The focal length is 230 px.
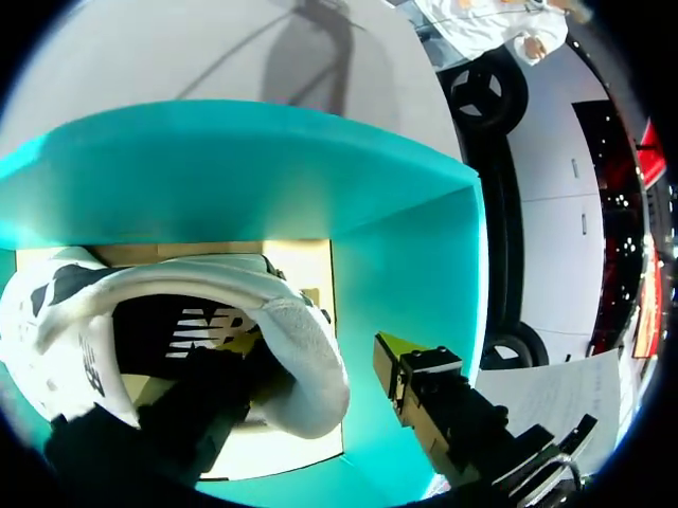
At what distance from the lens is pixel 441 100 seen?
1.051ft

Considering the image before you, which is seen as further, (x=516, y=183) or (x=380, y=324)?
(x=516, y=183)

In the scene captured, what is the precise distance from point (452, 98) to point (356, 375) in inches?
103.21

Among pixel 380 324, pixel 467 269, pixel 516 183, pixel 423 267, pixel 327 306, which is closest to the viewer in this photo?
pixel 467 269

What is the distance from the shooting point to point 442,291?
3.89 inches

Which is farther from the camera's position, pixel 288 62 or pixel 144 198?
pixel 288 62

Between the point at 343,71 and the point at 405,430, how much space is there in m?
0.371

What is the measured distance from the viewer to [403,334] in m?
0.124

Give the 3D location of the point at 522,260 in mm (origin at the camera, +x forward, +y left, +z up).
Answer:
(1374, -1607, -65)

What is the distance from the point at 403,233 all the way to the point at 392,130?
19.4cm

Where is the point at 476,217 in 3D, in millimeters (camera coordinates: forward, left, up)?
(80, -61, 15)

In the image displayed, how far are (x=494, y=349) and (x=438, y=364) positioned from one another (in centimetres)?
237.2

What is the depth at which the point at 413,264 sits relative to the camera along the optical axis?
116 mm

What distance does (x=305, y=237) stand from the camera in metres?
0.176

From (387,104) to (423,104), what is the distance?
9.8 centimetres

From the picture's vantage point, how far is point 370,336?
0.153 metres

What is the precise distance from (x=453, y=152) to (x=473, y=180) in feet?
1.053

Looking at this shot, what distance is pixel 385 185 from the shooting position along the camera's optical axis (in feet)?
0.259

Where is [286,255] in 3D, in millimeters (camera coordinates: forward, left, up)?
(180, 36, -2)

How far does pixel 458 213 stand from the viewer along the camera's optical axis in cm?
8.8

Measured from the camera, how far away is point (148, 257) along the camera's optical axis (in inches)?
5.01

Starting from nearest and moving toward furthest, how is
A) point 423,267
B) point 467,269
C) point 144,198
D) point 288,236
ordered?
point 144,198 → point 467,269 → point 423,267 → point 288,236

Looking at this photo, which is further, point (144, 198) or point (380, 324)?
point (380, 324)
